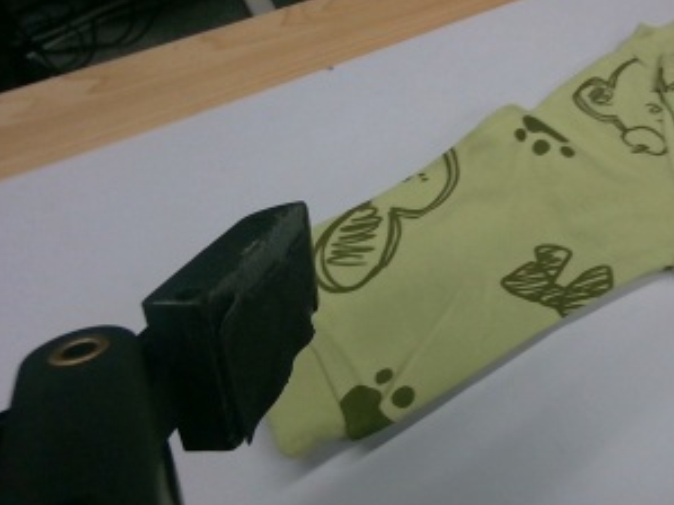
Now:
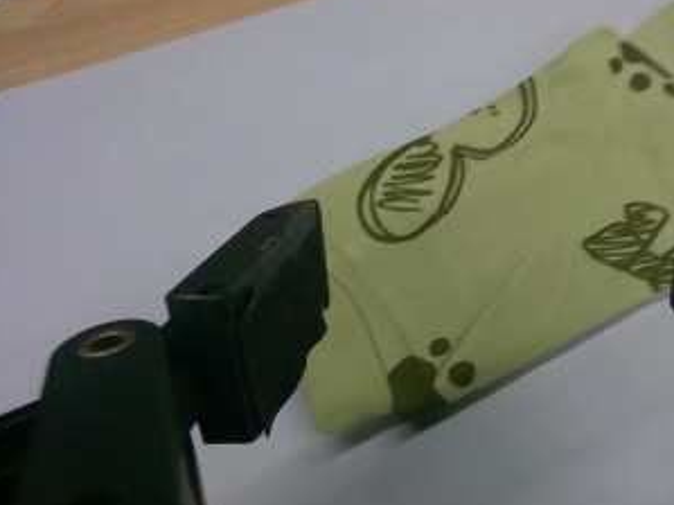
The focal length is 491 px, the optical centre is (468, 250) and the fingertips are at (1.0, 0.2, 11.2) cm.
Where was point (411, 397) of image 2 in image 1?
[360, 420]
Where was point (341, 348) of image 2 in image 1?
[299, 383]
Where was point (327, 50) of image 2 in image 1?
[279, 134]
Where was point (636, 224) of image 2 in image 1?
[545, 262]
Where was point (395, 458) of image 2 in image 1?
[351, 475]
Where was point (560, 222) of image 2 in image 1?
[482, 264]
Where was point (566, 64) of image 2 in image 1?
[481, 136]
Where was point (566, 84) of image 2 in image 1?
[482, 152]
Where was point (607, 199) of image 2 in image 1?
[520, 243]
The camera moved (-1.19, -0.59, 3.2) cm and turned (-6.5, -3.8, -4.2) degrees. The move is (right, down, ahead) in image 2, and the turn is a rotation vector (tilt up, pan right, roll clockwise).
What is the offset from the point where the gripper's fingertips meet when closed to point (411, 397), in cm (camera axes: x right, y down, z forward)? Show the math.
Match in image 1: (360, 420)
Lens distortion: small
Corrected for the turn = (360, 420) rotated by (6.5, 3.8, 4.2) degrees = (387, 351)
Disparity in y = 351 − 397 = -46 px
Pixels from centre = 351 − 250 = 101 px
Depth = (focal length × move down − pixels from centre × move ahead) ÷ disparity = (491 × (-0.59) − 101 × 3.2) ÷ (-46) = (-289.69 − 323.2) ÷ (-46) = -612.89 ÷ (-46) = 13.3 cm
Right of the camera = (x − centre x) × depth ÷ focal length = (411 − 468) × 13.3 ÷ 491 = -1.5 cm
Down from the camera = (y − centre y) × depth ÷ focal length = (397 − 250) × 13.3 ÷ 491 = 4.0 cm
From the fingertips = (right, down, depth) − fingertips = (-1.5, 4.0, 13.3) − (1.0, 0.2, 11.2) = (-2.5, 3.8, 2.1) cm
Is that point where the fingertips would close? no
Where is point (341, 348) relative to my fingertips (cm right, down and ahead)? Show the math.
Match in image 1: (299, 383)
Lens distortion: small
Corrected for the turn = (299, 383) rotated by (6.5, 3.8, 4.2) degrees = (331, 312)
Disparity in y = 312 − 348 = -36 px
Pixels from centre = 312 − 250 = 62 px
Depth = (focal length × move down − pixels from centre × move ahead) ÷ disparity = (491 × (-0.59) − 62 × 3.2) ÷ (-36) = (-289.69 − 198.4) ÷ (-36) = -488.09 ÷ (-36) = 13.6 cm
Right of the camera = (x − centre x) × depth ÷ focal length = (341 − 468) × 13.6 ÷ 491 = -3.5 cm
Down from the camera = (y − centre y) × depth ÷ focal length = (348 − 250) × 13.6 ÷ 491 = 2.7 cm
From the fingertips = (right, down, depth) − fingertips = (-3.5, 2.7, 13.6) − (1.0, 0.2, 11.2) = (-4.5, 2.5, 2.4) cm
Is that point where the fingertips would close? no
